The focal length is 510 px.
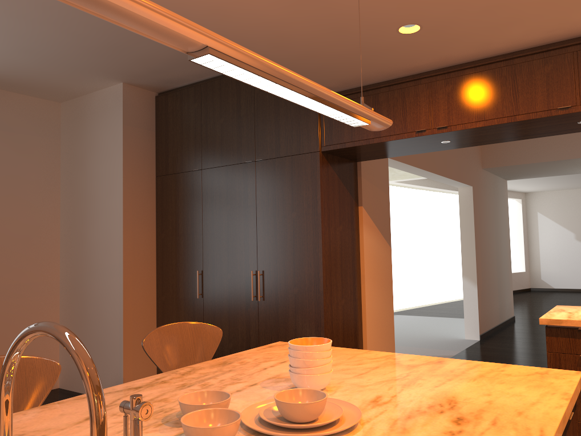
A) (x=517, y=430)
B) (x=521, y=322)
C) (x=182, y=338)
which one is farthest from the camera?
(x=521, y=322)

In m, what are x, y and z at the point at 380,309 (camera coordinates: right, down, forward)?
(0.83, 0.84, 4.67)

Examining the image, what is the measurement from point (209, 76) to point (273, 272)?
1948 mm

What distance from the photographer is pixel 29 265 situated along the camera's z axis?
5.07m

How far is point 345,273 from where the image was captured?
13.9 ft

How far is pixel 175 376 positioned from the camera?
1797mm

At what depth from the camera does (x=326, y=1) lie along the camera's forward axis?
2532 mm

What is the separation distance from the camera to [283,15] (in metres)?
2.67

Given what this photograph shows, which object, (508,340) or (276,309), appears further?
(508,340)

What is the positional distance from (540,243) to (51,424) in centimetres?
1628

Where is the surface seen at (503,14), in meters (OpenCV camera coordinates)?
(1.14, -1.09, 2.72)

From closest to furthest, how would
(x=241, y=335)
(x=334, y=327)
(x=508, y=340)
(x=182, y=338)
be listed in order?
1. (x=182, y=338)
2. (x=334, y=327)
3. (x=241, y=335)
4. (x=508, y=340)

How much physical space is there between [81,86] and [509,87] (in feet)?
12.6

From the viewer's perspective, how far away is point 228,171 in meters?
4.54

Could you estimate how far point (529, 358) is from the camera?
611 cm

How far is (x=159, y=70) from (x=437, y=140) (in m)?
2.52

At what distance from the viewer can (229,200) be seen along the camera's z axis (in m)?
4.52

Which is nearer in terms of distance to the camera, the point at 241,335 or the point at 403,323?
the point at 241,335

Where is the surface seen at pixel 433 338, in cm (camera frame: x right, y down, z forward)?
(214, 181, 758)

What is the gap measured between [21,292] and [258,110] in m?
2.96

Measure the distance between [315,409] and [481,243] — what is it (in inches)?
281

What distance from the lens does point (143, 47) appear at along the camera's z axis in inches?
158

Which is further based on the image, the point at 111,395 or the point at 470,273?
the point at 470,273
